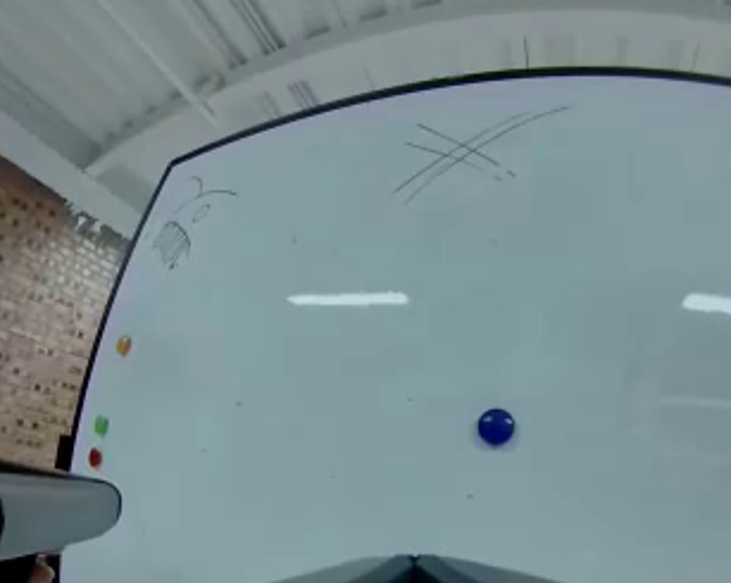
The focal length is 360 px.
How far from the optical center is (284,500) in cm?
30.2

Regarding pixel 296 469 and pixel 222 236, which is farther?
pixel 222 236

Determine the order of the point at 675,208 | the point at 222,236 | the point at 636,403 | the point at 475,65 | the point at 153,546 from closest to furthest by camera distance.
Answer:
the point at 636,403 → the point at 675,208 → the point at 153,546 → the point at 222,236 → the point at 475,65

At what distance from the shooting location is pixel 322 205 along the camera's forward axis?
18.53 inches

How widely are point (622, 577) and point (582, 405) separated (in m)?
0.136

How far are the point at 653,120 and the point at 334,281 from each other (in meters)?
0.425

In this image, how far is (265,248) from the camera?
0.477 metres

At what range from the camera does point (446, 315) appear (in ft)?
1.068

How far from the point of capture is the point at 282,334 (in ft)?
1.299

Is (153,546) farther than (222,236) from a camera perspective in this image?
No

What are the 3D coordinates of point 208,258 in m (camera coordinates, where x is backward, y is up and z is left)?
(-0.526, 0.053, 0.230)

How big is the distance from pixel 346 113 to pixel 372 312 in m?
0.367

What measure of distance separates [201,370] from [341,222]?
0.814 feet

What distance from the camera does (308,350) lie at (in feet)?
1.215

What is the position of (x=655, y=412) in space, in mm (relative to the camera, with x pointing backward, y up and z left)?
(-210, -84, -222)

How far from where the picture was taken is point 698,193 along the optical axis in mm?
280

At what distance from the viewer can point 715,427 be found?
0.184m

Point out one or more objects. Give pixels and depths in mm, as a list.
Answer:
- blue magnet [496,429]: 255 mm
